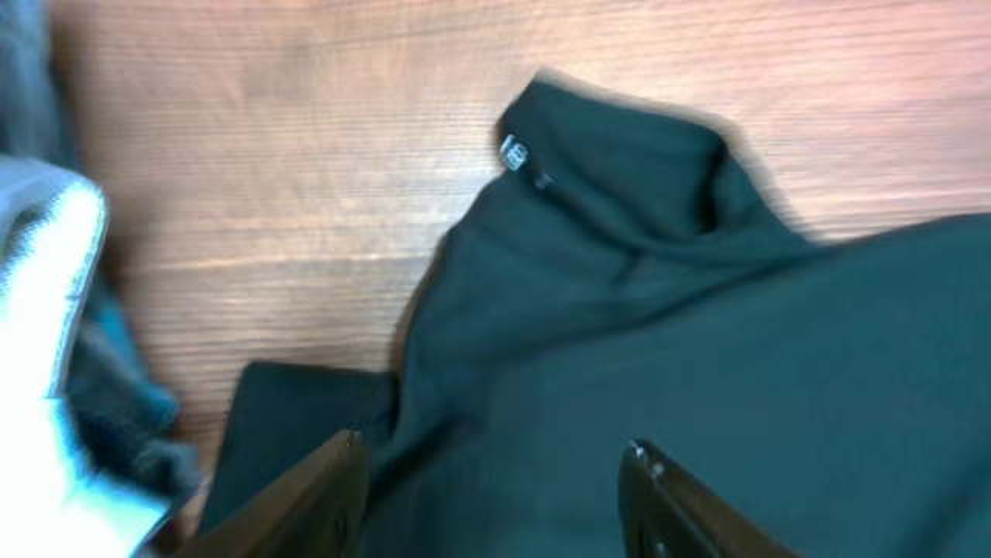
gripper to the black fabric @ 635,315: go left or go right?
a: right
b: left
a
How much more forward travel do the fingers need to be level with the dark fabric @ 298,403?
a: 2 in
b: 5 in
b
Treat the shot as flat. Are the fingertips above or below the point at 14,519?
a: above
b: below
a
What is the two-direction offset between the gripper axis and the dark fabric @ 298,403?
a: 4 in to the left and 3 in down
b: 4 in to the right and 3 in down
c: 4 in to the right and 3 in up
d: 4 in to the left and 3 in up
a
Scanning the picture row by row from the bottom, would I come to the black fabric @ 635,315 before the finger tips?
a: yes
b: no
b
